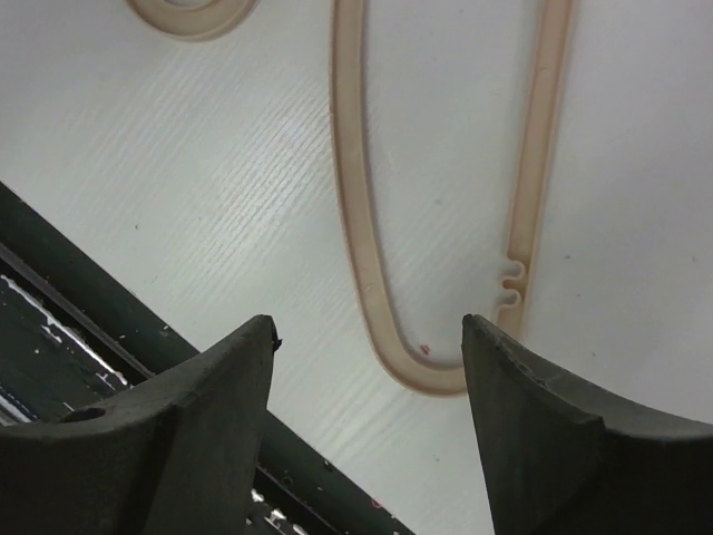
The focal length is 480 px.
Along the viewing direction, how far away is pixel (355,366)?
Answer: about 0.263 meters
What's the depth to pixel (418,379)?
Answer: about 0.258 meters
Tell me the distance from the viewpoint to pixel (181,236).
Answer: about 0.267 meters
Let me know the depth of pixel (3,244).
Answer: about 0.285 meters
